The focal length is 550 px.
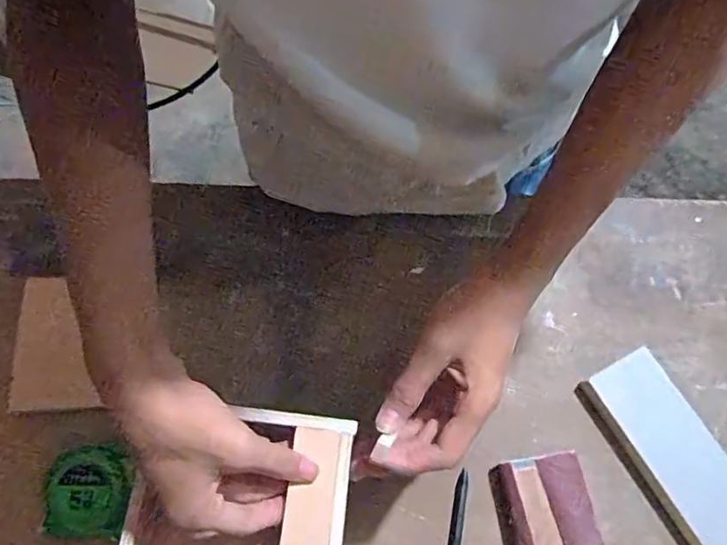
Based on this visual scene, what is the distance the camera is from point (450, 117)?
354 millimetres

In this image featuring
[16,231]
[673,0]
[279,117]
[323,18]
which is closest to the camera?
[323,18]

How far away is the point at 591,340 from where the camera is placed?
50.3cm

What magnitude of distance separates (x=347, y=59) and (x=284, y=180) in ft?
0.732

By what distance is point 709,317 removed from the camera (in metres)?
0.519

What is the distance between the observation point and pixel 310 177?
0.485 m

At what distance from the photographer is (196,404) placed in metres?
0.307

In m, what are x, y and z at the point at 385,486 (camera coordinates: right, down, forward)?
(0.017, 0.178, 0.452)

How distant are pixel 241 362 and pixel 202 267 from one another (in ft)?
0.308

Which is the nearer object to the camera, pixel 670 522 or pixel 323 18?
pixel 323 18

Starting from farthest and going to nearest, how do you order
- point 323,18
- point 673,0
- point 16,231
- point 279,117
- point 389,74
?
point 16,231 → point 279,117 → point 673,0 → point 389,74 → point 323,18

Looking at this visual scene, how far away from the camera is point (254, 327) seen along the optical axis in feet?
1.641

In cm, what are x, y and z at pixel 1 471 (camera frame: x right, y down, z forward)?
(-29.6, 16.2, 42.9)

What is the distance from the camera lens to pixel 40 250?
1.630ft

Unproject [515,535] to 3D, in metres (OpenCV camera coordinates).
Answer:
(0.117, 0.206, 0.431)

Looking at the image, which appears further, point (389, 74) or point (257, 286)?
point (257, 286)

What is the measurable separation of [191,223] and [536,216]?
0.995 feet

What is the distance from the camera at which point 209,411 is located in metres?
0.312

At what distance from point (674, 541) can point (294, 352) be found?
346 millimetres

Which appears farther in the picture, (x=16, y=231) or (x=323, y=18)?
(x=16, y=231)

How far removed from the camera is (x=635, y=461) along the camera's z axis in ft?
1.525

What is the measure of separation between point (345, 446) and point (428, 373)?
0.079 meters

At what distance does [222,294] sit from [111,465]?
169mm
